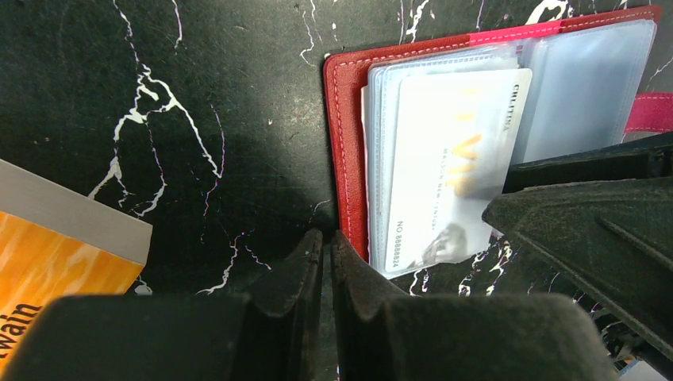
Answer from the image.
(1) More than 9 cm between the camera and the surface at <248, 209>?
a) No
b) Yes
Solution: b)
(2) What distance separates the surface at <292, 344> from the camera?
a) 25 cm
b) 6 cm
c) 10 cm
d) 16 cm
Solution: b)
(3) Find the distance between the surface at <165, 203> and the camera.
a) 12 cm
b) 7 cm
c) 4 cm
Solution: a)
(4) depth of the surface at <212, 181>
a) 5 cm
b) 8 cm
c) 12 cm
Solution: c)
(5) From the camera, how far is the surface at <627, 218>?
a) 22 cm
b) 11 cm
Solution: b)
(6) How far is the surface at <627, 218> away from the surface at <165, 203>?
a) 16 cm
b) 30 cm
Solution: a)
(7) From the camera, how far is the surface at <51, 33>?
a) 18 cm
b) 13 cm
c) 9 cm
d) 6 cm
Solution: c)
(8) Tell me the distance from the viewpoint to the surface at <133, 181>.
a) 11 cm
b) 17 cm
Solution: a)
